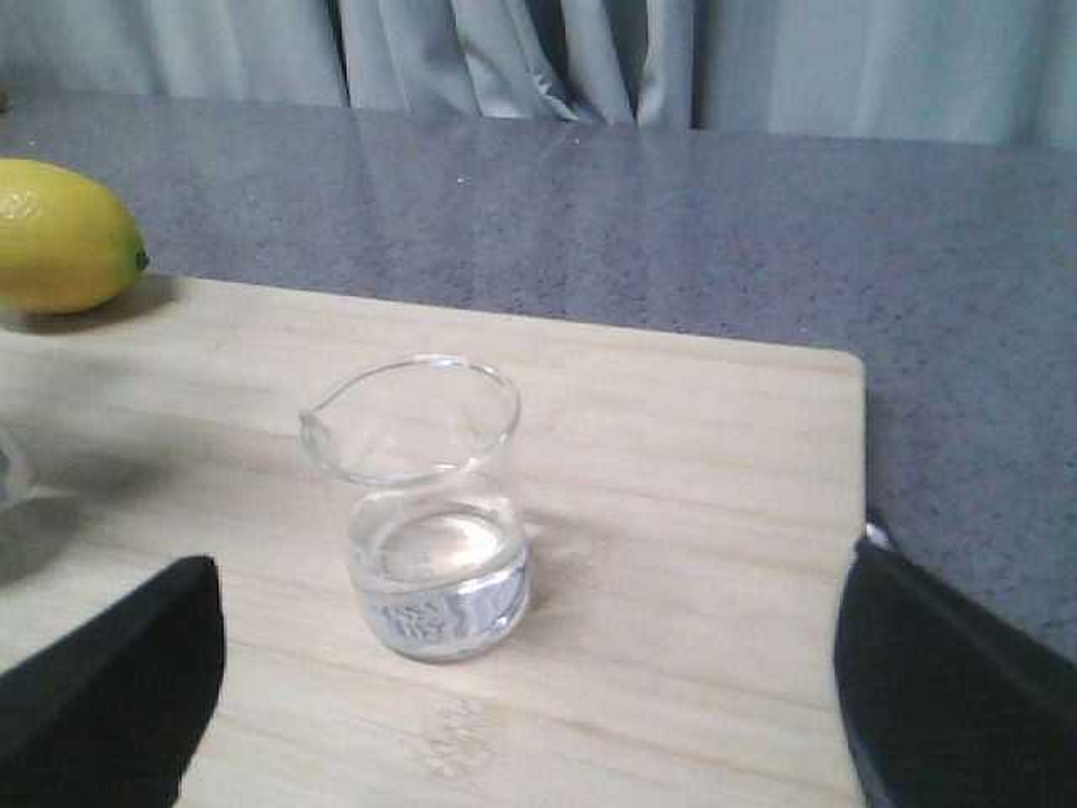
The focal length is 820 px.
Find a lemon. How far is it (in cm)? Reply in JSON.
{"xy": [73, 251], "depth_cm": 33.1}
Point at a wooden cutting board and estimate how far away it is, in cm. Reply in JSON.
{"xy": [694, 463], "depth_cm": 25.4}
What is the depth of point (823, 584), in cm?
21.1
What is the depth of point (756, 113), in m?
0.60
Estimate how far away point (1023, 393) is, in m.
0.31
